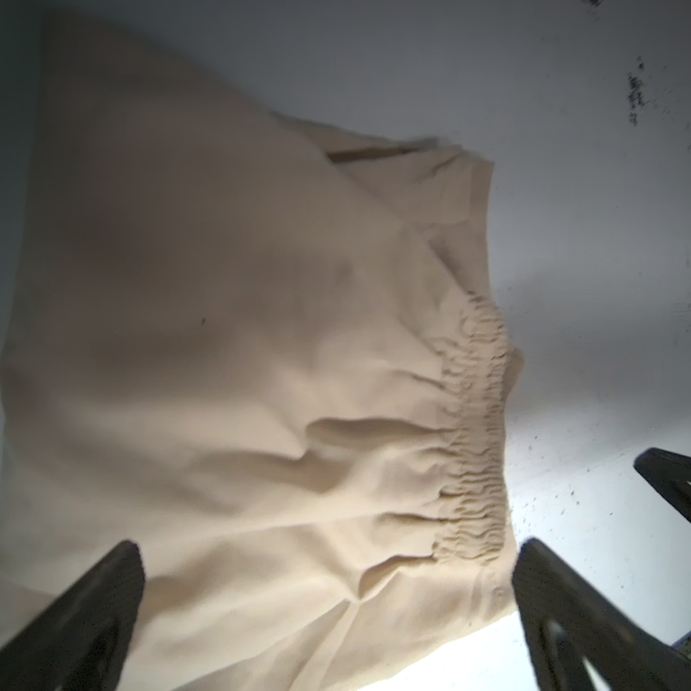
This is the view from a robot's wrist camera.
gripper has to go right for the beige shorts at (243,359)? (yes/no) No
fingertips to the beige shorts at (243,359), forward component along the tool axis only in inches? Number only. 3.2
